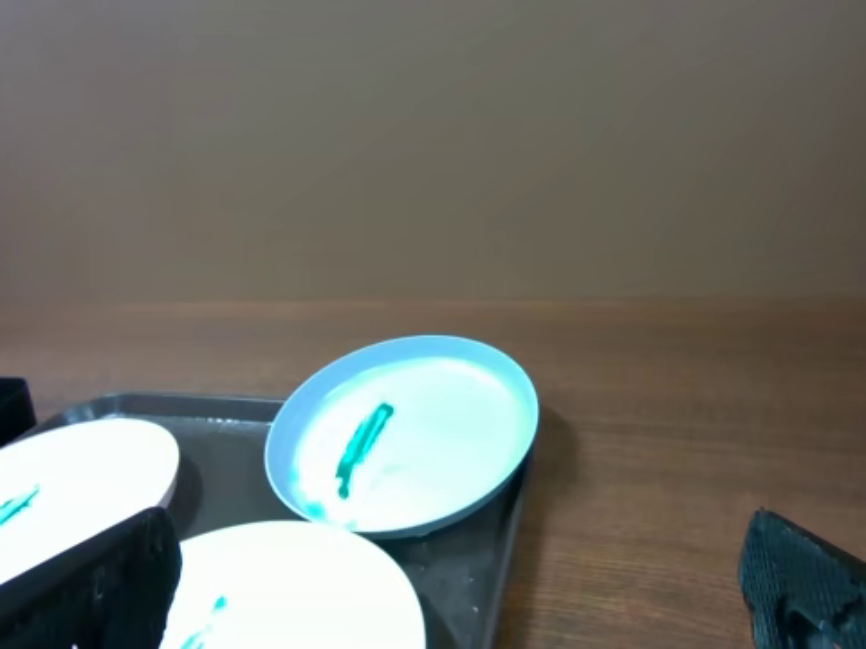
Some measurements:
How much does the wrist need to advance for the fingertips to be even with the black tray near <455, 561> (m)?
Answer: 0.166
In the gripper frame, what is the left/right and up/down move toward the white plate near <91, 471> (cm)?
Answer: left: 27.1, down: 20.4
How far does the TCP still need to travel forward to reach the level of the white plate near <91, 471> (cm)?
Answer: 26.6
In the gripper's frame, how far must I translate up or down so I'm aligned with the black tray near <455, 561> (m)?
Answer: down: 0.182
